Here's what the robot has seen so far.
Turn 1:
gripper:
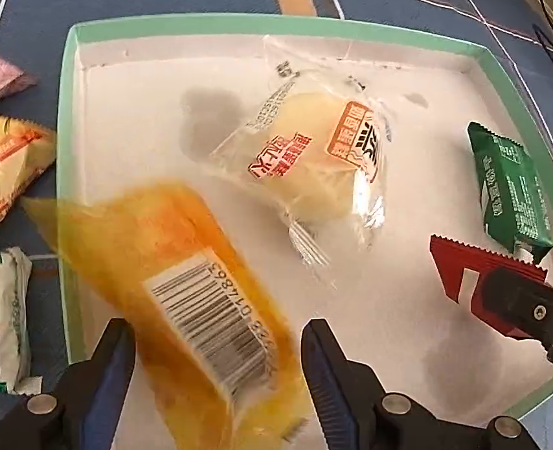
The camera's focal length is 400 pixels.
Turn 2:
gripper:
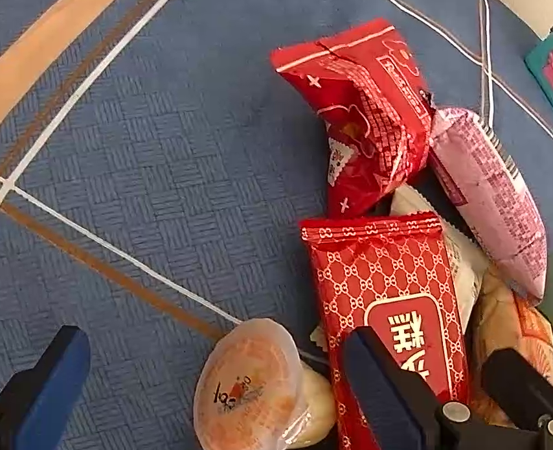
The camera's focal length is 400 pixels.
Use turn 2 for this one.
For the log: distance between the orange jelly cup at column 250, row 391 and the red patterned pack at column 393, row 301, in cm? 5.7 cm
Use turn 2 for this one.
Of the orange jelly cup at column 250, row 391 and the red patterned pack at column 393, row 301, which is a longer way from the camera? the red patterned pack
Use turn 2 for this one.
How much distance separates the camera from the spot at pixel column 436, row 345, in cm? 12.9 cm
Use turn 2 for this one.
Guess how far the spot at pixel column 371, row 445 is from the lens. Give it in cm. 11.0 cm
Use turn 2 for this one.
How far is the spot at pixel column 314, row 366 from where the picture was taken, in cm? 13.9 cm
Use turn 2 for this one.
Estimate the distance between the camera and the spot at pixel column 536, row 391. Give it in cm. 10.3 cm
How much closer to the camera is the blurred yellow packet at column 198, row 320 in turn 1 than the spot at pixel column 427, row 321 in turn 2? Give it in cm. 2.3 cm
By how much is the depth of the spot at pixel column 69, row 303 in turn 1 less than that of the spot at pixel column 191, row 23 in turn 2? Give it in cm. 4.6 cm
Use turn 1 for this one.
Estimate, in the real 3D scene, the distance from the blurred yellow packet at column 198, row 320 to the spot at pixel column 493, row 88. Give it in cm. 27.3 cm
